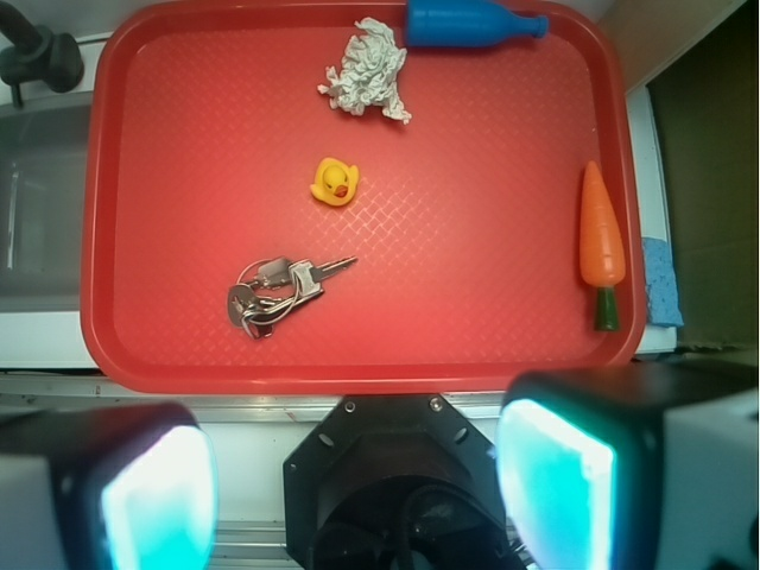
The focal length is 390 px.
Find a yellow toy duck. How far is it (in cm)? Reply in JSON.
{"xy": [335, 181], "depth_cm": 27.6}
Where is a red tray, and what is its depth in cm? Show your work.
Pixel: (156, 344)
Edge pixels: (86, 197), (635, 197)
Span in pixels = 635 - 86 = 549 px
Actual span ≈ 40.5 cm
Depth = focal length * actual span / span in pixels = 390 * 40.5 / 549 = 28.8 cm
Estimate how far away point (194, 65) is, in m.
0.296
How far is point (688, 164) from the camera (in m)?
0.282
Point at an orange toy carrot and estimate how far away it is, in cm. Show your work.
Pixel: (602, 238)
Edge pixels: (578, 247), (622, 247)
Span in pixels = 622 - 578 = 44 px
Actual span ≈ 2.9 cm
Depth = focal length * actual span / span in pixels = 390 * 2.9 / 44 = 25.7 cm
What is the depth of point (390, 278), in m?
0.288
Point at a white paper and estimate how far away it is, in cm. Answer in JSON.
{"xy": [366, 70], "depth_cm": 26.3}
